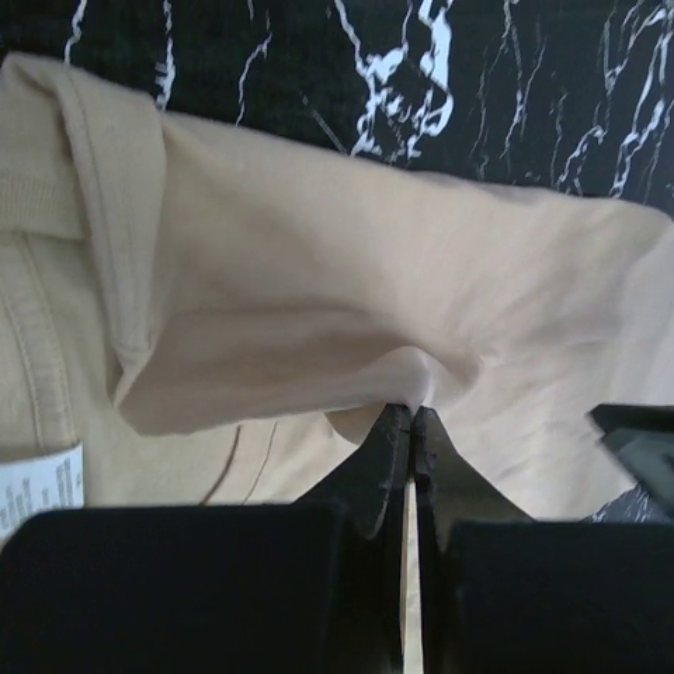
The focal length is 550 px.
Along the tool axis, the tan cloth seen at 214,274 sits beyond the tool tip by 71 mm.
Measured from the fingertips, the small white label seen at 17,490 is 142 mm away.
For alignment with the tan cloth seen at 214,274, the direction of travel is left.
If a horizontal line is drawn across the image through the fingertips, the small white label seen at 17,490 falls below it.
